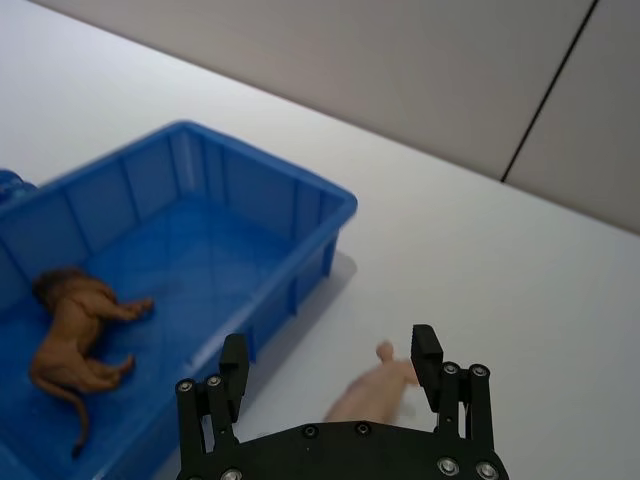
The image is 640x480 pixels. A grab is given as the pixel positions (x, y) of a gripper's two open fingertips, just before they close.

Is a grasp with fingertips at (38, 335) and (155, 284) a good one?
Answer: Yes

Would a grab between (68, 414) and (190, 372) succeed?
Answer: No

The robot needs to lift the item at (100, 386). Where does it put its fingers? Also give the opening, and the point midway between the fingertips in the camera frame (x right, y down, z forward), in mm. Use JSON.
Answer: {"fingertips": [[22, 352], [174, 319]], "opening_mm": 90, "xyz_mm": [-140, 61, 254]}

